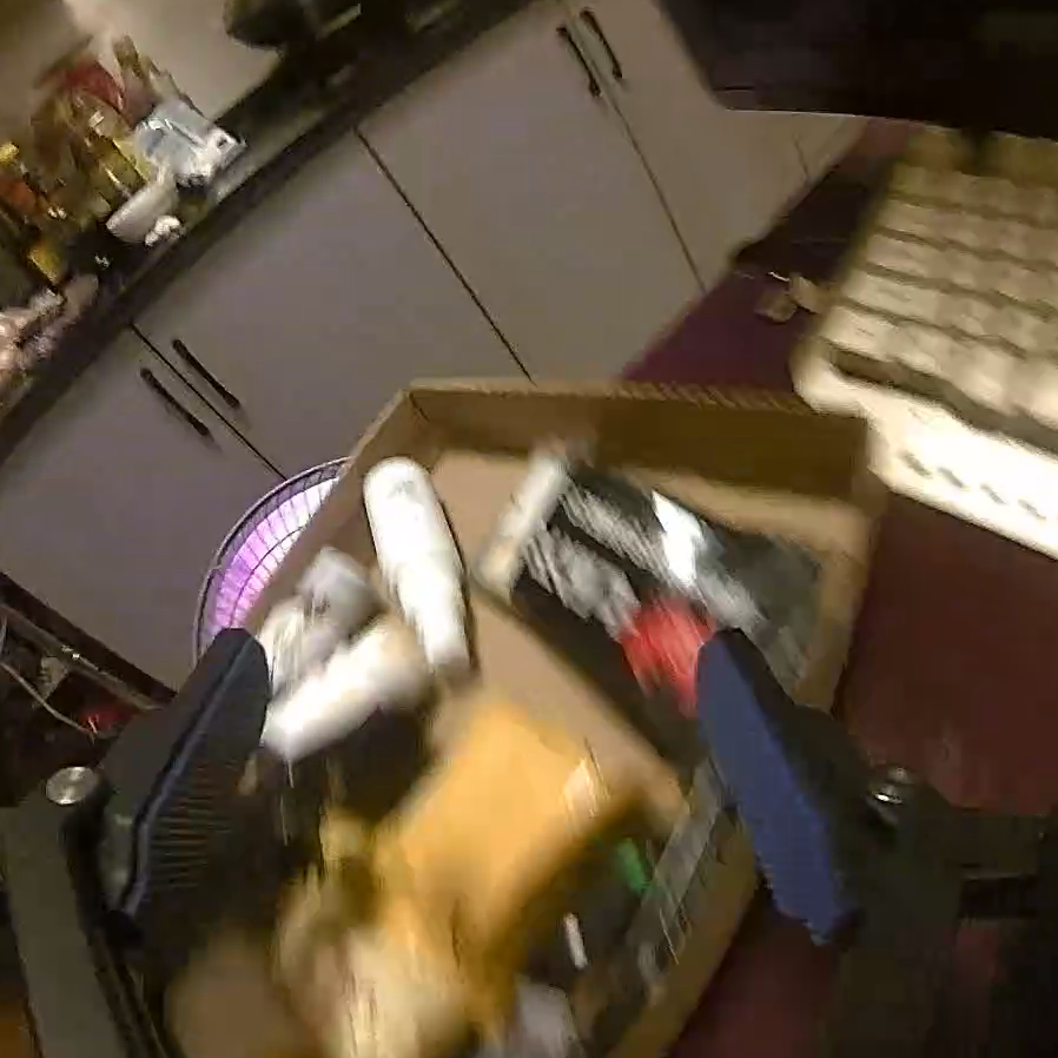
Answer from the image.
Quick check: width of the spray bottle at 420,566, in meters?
0.031 meters.
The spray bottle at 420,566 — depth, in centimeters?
25.8 centimeters.
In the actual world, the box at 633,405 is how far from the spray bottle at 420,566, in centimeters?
9.5 centimeters.
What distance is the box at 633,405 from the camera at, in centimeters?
25.3 centimeters.
